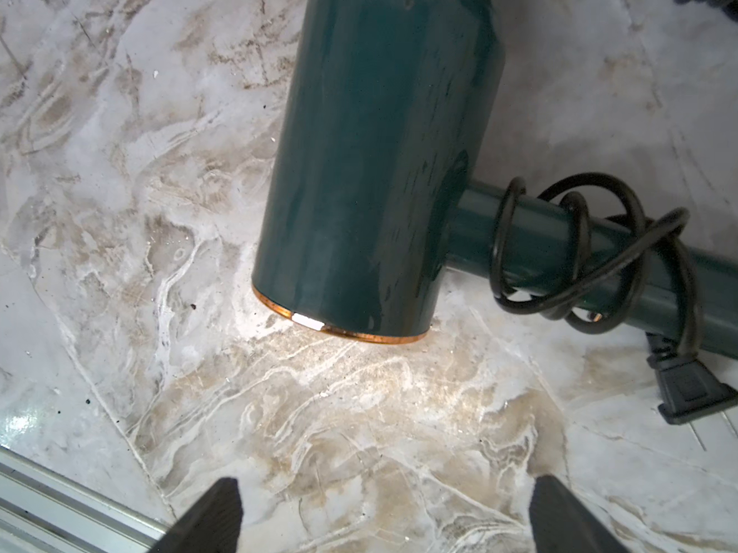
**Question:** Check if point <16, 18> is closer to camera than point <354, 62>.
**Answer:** Nope

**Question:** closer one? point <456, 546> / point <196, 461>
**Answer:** Point <456, 546>

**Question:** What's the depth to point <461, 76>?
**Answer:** 4.4 inches

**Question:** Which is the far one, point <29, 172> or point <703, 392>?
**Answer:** Point <29, 172>

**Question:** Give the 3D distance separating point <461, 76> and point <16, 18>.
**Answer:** 10.8 inches

